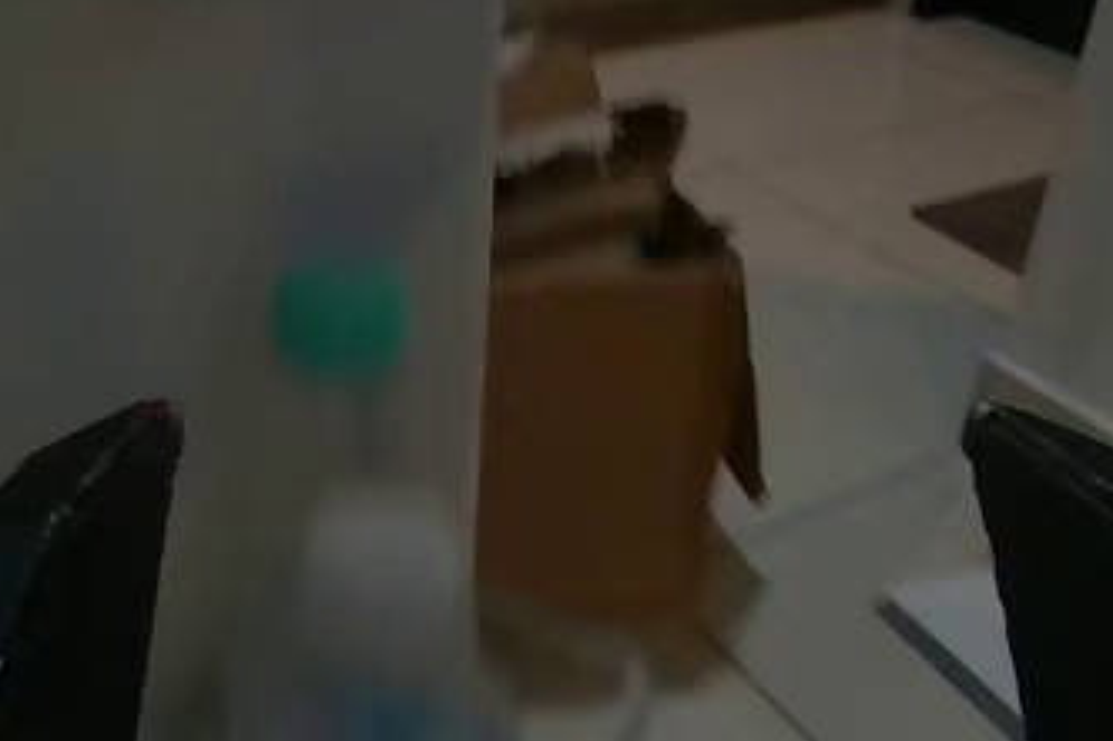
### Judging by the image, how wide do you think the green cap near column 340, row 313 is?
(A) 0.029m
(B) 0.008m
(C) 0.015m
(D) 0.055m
(A)

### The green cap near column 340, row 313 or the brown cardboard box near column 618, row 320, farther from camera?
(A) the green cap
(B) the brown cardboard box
(B)

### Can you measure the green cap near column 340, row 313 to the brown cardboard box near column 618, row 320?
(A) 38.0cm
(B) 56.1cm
(B)

